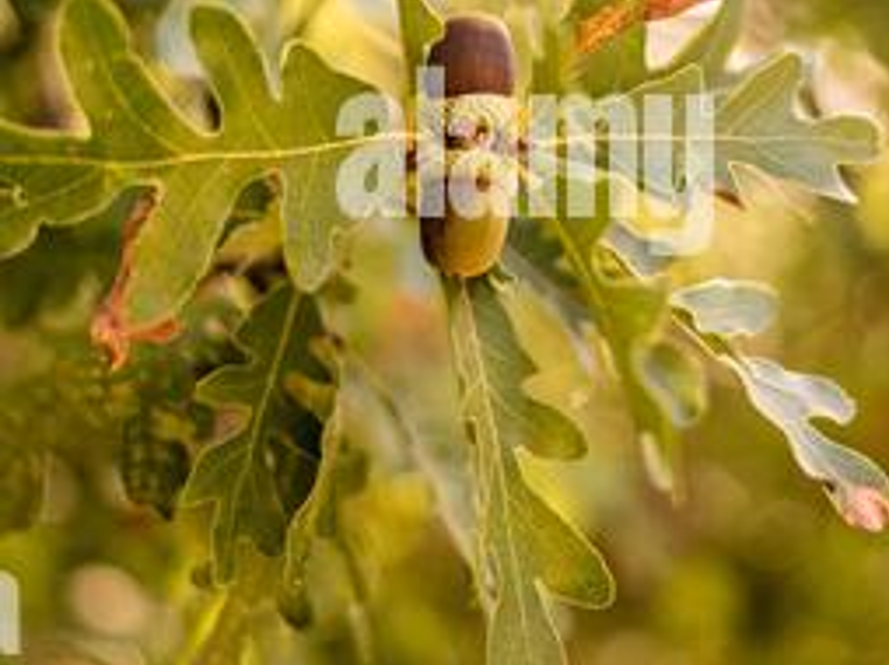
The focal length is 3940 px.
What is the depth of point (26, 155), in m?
0.629
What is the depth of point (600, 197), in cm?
63.5
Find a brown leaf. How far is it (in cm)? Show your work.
Location: (117, 299)
Edge pixels: (117, 369), (141, 201)
Apparent size = √((141 - 117)² + (369 - 201)²) = 170 px
True size ≈ 2.8 cm
Distance = focal length × true size / apparent size = 3940 × 2.8 / 170 = 64.9 cm
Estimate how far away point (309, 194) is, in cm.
63.1
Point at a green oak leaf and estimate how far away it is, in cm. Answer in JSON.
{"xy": [519, 512], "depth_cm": 64.0}
